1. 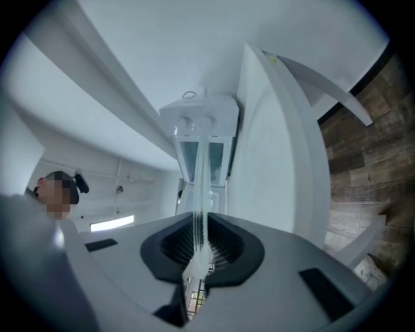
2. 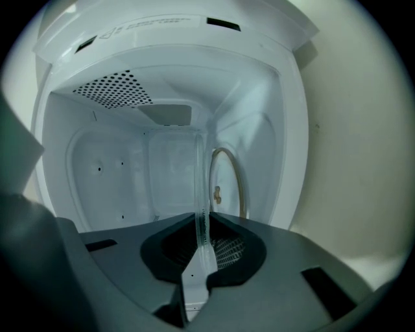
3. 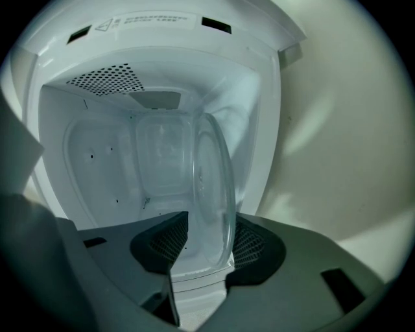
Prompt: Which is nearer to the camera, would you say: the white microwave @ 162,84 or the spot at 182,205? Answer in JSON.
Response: {"answer": "white microwave @ 162,84"}

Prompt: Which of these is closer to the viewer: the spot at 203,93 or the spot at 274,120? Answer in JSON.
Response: {"answer": "spot at 274,120"}

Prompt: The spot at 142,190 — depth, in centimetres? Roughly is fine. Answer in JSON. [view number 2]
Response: {"answer_cm": 25}

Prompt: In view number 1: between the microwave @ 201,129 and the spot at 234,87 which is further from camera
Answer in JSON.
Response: {"answer": "spot at 234,87"}

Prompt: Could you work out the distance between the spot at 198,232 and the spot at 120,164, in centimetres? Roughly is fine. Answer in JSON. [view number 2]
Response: {"answer_cm": 20}

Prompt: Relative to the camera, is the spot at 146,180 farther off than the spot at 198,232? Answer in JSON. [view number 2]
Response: {"answer": true}

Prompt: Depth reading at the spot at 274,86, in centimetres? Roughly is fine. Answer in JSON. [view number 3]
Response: {"answer_cm": 6}

